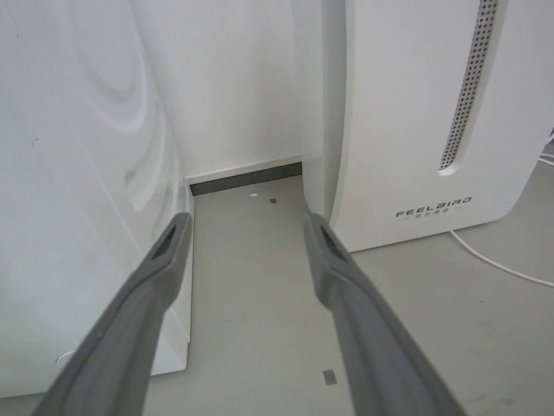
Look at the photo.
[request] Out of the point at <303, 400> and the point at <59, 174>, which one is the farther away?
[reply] The point at <303, 400>.
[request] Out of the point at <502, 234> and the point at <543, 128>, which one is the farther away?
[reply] The point at <502, 234>.
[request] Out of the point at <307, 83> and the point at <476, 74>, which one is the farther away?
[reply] The point at <307, 83>.
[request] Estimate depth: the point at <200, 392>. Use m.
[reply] 0.431 m.
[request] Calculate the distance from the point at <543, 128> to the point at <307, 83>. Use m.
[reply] 0.384 m.
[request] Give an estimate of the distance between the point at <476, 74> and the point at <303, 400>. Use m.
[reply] 0.514 m.
